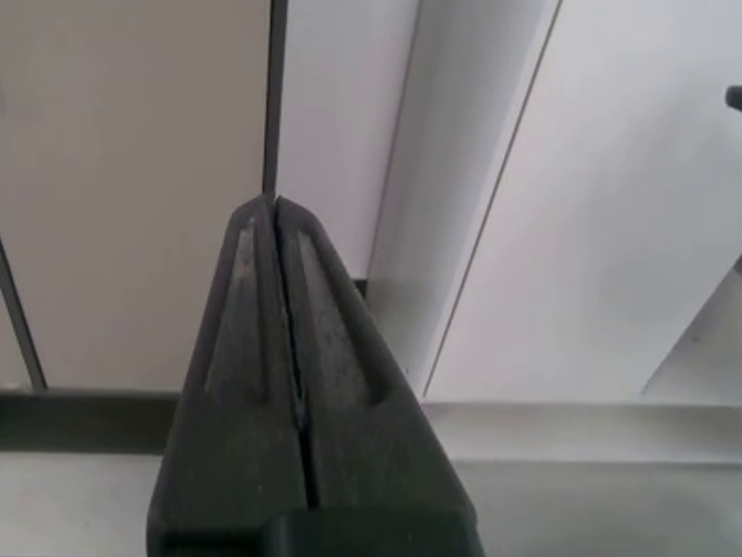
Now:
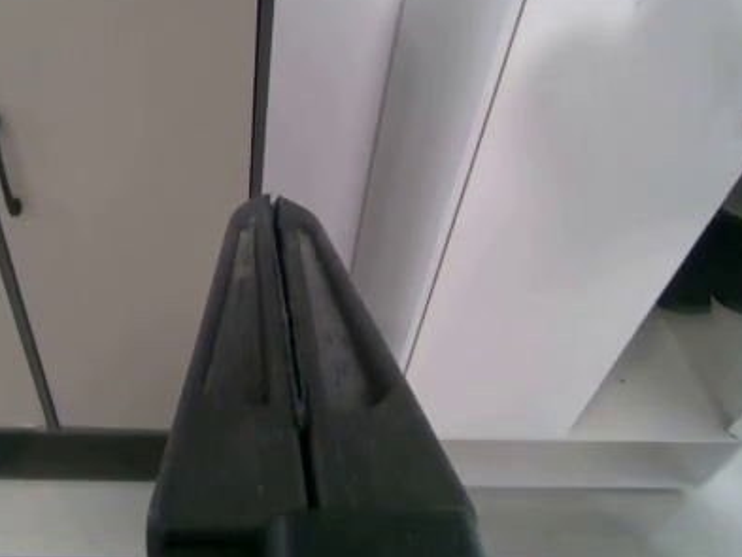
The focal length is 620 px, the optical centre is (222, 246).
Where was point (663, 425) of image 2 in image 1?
out of view
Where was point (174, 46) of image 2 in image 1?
out of view
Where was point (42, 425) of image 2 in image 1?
[27, 386]
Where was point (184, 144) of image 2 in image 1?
[185, 10]
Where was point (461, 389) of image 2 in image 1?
[516, 341]
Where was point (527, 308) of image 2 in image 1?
[602, 235]
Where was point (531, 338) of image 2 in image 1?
[604, 275]
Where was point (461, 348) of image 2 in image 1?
[519, 287]
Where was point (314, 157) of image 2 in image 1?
[338, 81]
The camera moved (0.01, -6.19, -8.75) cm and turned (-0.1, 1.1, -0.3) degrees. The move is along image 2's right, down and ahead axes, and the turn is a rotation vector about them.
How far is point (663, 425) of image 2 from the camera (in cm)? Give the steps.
In image 1: out of view, so can't triangulate
Depth by eye ≈ 66.5 cm
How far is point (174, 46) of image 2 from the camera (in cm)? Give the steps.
In image 1: out of view, so can't triangulate
Depth by eye ≈ 38.9 cm
